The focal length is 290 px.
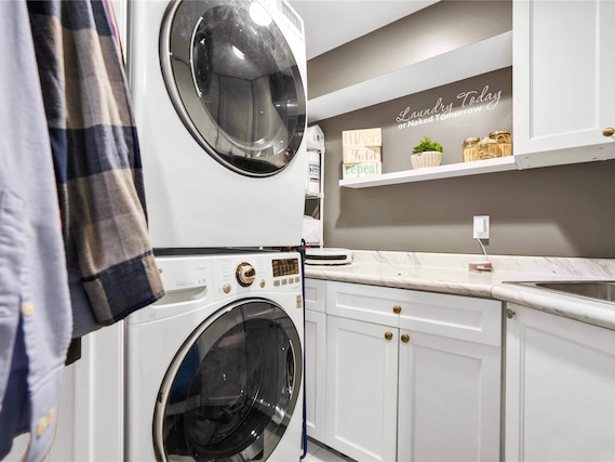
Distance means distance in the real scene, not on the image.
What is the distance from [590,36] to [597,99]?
24 cm

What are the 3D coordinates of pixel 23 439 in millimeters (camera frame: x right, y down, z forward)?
(-505, 370, 521)

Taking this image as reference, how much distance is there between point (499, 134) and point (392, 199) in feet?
2.24

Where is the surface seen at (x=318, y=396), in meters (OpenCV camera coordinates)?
(0.05, 0.80, 1.43)

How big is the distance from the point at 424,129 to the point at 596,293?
3.91 feet

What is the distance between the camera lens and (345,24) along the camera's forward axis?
5.93ft

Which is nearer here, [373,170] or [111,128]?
[111,128]

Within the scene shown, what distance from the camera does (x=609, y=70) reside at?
1.06m

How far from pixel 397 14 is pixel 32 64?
1.94 meters

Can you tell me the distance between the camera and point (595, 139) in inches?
43.2

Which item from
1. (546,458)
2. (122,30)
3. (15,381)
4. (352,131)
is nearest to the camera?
(15,381)

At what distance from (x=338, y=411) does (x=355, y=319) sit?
45 centimetres

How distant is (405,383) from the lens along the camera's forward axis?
1190mm

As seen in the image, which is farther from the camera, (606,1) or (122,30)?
(606,1)

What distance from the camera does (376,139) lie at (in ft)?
6.41

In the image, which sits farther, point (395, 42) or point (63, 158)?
point (395, 42)

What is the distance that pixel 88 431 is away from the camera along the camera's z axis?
0.62 metres

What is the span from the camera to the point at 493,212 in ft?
5.35

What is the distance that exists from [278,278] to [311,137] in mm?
1395

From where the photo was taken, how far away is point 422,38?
163 centimetres

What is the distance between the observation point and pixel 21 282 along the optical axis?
0.91 ft

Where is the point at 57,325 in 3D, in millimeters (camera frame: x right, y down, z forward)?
(-265, 100, 311)

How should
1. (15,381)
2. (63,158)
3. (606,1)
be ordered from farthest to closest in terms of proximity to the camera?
(606,1), (63,158), (15,381)
